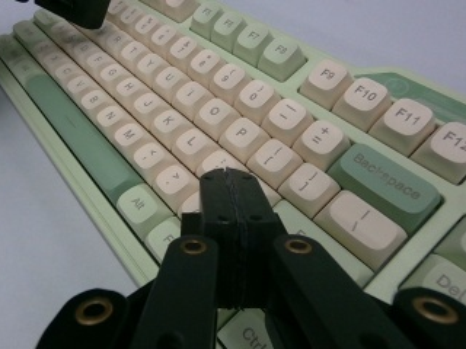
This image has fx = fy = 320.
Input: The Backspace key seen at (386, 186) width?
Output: approx. 17mm
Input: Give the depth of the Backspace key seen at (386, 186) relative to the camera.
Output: approx. 115mm
